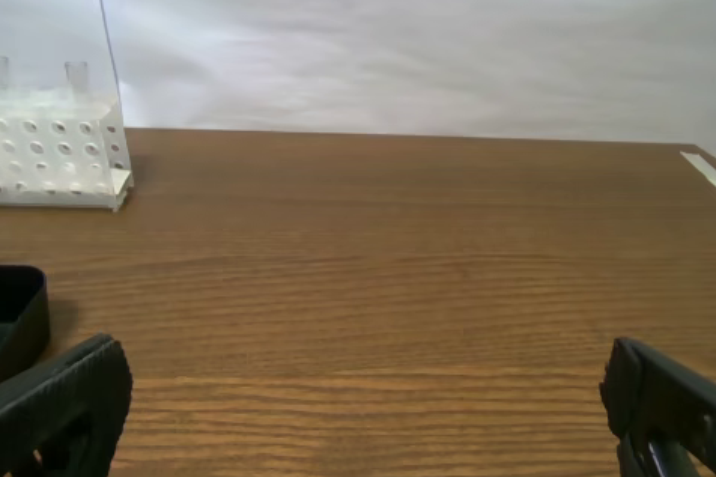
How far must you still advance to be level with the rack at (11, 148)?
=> 0.289 m
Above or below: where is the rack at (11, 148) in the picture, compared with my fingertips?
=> Above
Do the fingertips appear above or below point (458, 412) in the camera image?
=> Above
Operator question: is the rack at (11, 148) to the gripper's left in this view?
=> Yep
